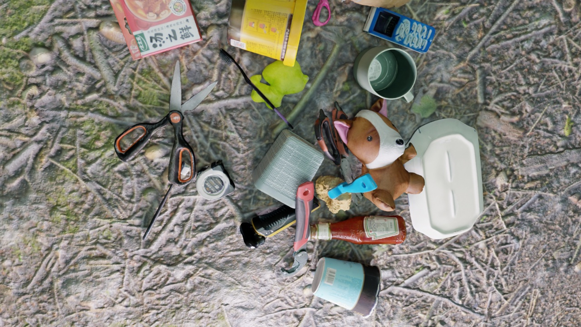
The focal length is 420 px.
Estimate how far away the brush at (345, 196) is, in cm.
72.0
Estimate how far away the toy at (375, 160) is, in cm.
76.8
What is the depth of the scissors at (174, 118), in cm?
74.6
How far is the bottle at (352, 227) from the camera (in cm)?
84.4
